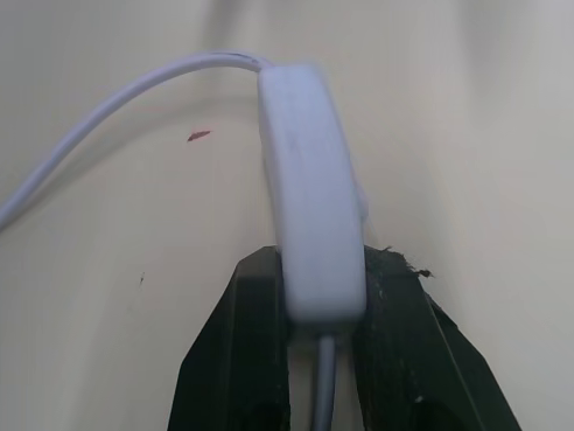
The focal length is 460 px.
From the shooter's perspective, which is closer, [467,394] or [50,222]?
[467,394]

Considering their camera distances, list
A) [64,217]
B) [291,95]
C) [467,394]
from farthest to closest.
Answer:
[64,217] > [291,95] > [467,394]

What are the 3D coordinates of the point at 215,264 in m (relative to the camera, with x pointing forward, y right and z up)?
(0.120, -0.019, -0.013)

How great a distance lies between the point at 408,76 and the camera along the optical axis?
0.464 feet

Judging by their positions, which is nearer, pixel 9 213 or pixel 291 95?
pixel 291 95

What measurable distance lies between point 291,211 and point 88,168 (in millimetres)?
93

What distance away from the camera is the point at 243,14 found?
0.562 ft

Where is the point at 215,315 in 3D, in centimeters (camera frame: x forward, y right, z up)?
(7.4, -1.2, -1.6)

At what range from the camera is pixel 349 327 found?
7.5 cm

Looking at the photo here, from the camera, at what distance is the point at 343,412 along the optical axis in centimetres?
9.1

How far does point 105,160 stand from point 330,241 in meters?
0.097

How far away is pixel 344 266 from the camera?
7.3 cm

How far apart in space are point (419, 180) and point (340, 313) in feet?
0.205

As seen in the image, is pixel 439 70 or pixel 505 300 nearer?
pixel 505 300

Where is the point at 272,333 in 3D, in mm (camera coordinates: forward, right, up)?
(69, -2, -18)

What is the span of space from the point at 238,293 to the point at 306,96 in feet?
0.132

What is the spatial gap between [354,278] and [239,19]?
0.131 metres

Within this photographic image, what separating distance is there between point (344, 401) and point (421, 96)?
0.295 ft

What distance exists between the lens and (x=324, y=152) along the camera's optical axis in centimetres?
8.2

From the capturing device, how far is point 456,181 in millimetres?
121

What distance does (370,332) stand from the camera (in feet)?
0.233

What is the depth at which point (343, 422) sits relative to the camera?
0.296 ft

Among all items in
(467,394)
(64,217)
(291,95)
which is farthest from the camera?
(64,217)
